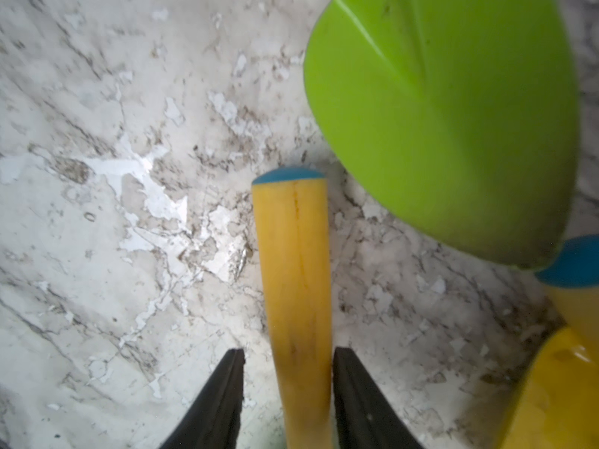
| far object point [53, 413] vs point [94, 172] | Point [53, 413]. |
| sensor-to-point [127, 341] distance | 0.12m. |
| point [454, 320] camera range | 0.11m. |
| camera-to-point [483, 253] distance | 0.09m. |
